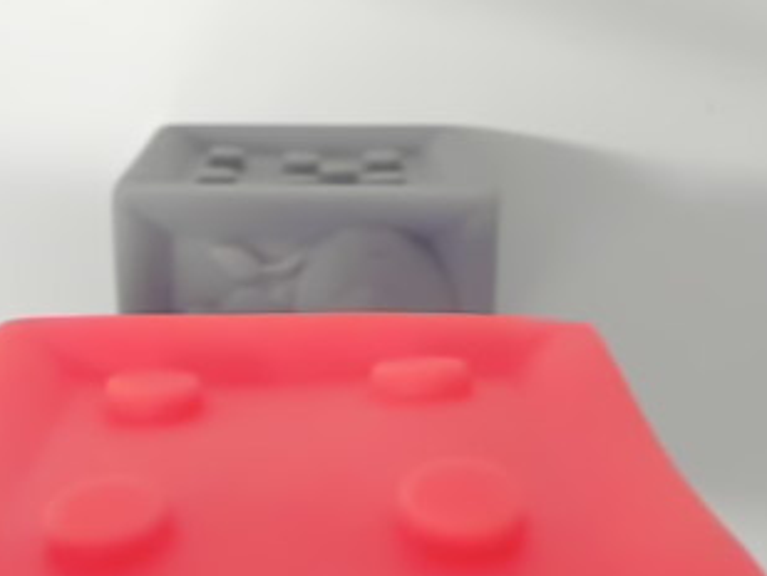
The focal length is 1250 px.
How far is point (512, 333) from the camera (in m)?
0.106
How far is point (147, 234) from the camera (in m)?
0.171
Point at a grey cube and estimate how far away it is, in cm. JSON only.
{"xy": [239, 217], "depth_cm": 17.1}
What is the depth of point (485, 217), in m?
0.169
